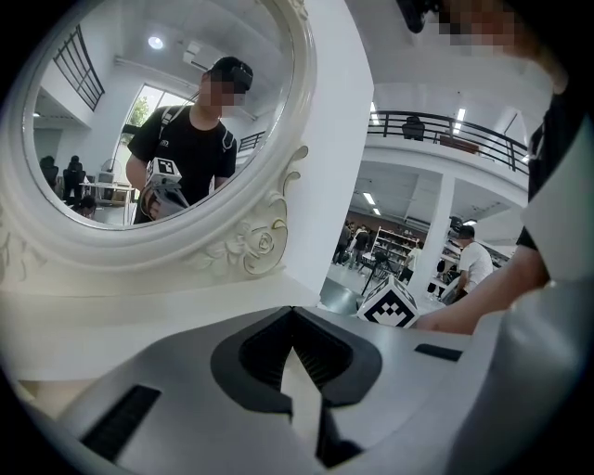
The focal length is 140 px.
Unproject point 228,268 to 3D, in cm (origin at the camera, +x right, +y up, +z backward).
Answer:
(-12.9, -6.1, -25.3)

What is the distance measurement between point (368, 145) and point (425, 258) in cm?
223.3

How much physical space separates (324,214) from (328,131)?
28.4cm

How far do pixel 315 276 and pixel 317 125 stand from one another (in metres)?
0.60

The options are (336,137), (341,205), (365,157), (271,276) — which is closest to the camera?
(271,276)

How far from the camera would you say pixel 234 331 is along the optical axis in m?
0.06

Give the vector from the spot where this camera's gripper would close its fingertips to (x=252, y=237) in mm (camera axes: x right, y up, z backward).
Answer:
(-89, 54, -149)

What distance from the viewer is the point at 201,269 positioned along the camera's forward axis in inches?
8.38

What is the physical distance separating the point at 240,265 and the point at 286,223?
139 mm

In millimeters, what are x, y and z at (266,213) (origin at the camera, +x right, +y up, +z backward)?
(-58, 48, -277)

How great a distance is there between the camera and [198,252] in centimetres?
19.8

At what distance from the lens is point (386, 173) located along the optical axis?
100.57 inches

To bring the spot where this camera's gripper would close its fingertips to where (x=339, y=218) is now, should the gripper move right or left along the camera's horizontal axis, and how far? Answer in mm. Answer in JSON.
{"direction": "right", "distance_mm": 209}

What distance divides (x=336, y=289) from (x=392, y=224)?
316.6cm

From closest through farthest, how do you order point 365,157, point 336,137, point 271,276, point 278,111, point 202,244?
point 202,244 → point 278,111 → point 271,276 → point 336,137 → point 365,157

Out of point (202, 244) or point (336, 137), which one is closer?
point (202, 244)

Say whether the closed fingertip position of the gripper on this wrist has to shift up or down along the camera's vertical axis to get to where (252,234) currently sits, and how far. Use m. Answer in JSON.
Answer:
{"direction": "up", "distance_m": 0.059}

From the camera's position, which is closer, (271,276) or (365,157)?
(271,276)

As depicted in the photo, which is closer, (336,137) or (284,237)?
(284,237)

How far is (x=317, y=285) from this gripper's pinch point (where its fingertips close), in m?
0.67

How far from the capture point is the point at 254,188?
0.745 ft

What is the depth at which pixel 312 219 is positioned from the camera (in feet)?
1.47

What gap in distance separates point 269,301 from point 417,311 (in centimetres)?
25.1

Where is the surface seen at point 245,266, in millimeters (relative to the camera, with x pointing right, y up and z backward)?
(-102, -60, -274)

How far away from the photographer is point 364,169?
111.34 inches

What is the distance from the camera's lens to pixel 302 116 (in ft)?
0.79

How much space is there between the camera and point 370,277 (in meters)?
2.32
